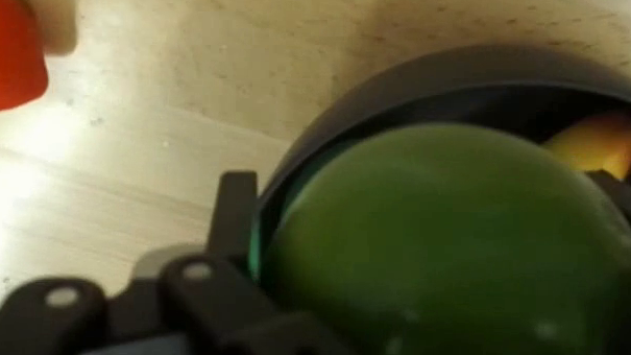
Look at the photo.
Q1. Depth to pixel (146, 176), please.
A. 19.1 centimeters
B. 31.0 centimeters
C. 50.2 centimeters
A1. B. 31.0 centimeters

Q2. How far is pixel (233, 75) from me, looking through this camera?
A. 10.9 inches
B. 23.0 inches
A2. A. 10.9 inches

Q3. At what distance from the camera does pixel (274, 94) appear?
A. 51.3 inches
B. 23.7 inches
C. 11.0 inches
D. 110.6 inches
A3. C. 11.0 inches

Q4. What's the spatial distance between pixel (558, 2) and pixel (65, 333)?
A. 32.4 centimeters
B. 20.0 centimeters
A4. B. 20.0 centimeters

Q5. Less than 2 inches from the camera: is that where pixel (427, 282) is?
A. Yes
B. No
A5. B. No

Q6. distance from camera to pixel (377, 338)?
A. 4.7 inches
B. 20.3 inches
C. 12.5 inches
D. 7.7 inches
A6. A. 4.7 inches

